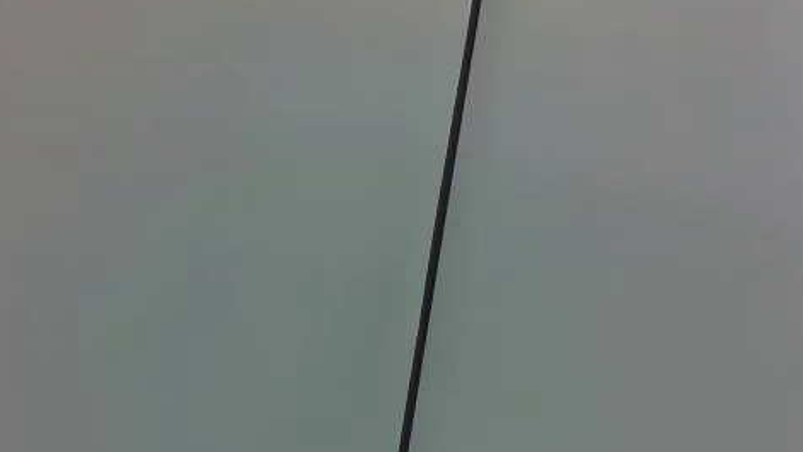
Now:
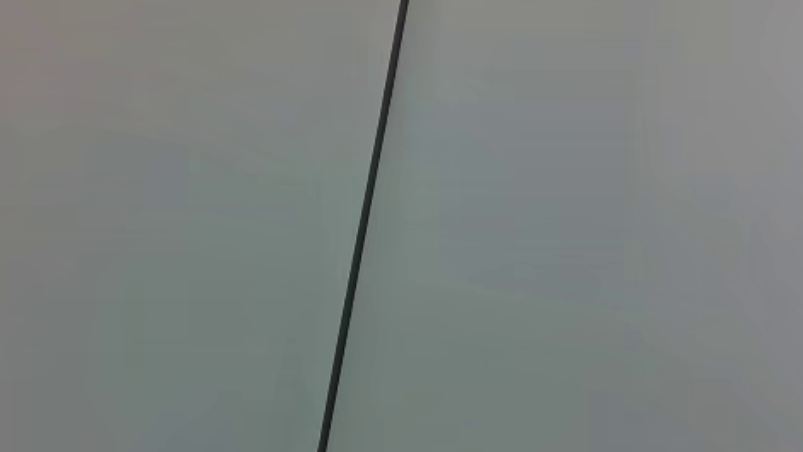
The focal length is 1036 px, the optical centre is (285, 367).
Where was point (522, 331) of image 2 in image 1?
[654, 192]
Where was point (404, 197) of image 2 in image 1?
[512, 37]
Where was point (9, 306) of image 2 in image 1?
[61, 180]
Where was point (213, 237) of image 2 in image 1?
[290, 94]
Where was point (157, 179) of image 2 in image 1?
[223, 28]
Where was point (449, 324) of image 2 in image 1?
[567, 187]
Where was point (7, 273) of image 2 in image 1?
[57, 143]
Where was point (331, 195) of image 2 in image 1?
[425, 39]
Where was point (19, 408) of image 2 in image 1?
[78, 296]
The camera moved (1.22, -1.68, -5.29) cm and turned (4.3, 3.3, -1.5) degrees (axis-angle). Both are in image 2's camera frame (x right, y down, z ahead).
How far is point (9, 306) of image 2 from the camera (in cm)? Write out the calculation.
In image 1: (61, 180)
Lens distortion: small
Without the rotation = (61, 180) rotated by (-4.3, -3.3, 1.5) degrees = (4, 251)
Parallax in y = 251 − 306 = -55 px
Pixels from centre = 251 − 367 = -116 px
Depth = (focal length × move down − pixels from centre × move ahead) / parallax = (1036 × (-1.68) − (-116) × (-5.29)) / (-55) = (-1740.48 − 613.64) / (-55) = -2354.12 / (-55) = 42.8 cm
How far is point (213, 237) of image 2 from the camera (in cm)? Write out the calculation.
In image 1: (290, 94)
Lens distortion: small
Without the rotation = (290, 94) rotated by (-4.3, -3.3, 1.5) degrees = (237, 175)
Parallax in y = 175 − 237 = -62 px
Pixels from centre = 175 − 367 = -192 px
Depth = (focal length × move down − pixels from centre × move ahead) / parallax = (1036 × (-1.68) − (-192) × (-5.29)) / (-62) = (-1740.48 − 1015.68) / (-62) = -2756.16 / (-62) = 44.5 cm
